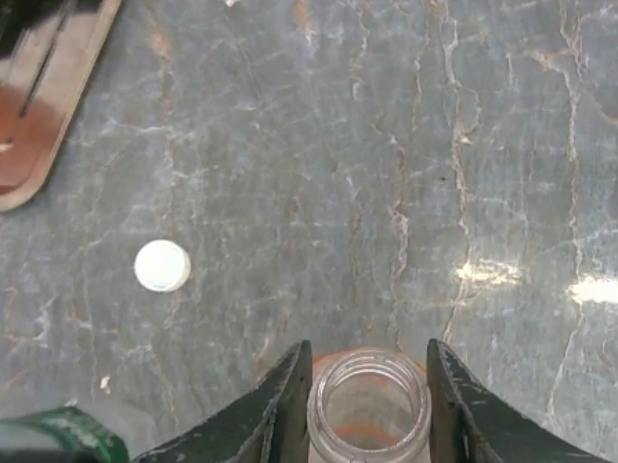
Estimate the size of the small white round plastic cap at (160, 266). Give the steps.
Real span ≈ 3.6 cm
Edge pixels: (134, 266), (190, 266)
Span in pixels = 190 - 134 = 56 px
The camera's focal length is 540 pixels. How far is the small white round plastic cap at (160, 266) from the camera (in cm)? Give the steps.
Depth = focal length · real span / span in pixels = 540 · 3.6 / 56 = 34.7 cm
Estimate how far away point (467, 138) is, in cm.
34.4
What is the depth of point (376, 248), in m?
0.34
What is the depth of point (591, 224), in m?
0.33
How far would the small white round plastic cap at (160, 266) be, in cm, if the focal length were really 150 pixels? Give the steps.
Depth = focal length · real span / span in pixels = 150 · 3.6 / 56 = 9.6 cm
